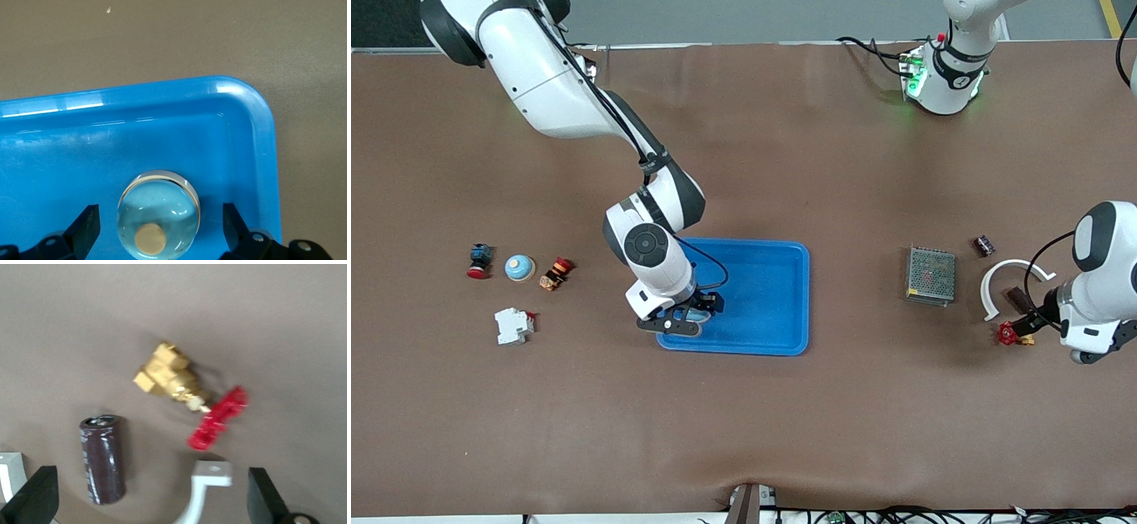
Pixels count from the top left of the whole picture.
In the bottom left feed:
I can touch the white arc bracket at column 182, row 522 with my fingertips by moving 0.7 in to the right, 2.5 in down and 2.9 in forward.
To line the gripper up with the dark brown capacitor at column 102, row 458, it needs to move 1.6 in to the left.
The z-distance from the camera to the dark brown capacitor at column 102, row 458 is 9.2 in.
